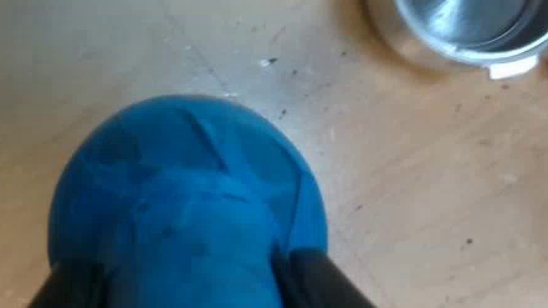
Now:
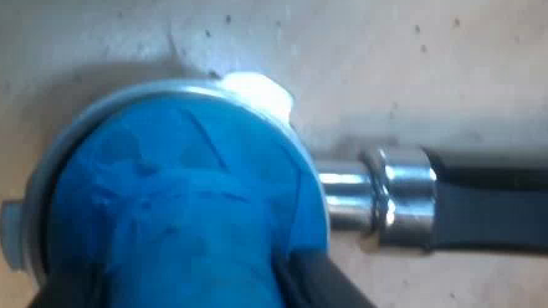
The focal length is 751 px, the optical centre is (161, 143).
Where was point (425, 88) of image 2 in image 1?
out of view
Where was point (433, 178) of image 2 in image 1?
out of view
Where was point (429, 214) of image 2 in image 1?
out of view
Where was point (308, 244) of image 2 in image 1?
on the gripper
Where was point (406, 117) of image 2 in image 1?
out of view
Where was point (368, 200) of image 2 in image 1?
out of view
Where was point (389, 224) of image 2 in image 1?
out of view
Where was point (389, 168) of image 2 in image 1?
out of view
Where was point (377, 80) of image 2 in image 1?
out of view
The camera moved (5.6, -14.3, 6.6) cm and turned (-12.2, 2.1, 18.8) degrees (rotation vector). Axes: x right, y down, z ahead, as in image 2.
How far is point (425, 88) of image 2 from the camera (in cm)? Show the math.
Same point in image 1: out of view, so can't triangulate
Estimated depth ≈ 18.9 cm
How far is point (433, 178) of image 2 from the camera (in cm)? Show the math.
Same point in image 1: out of view, so can't triangulate
Estimated depth ≈ 16.9 cm
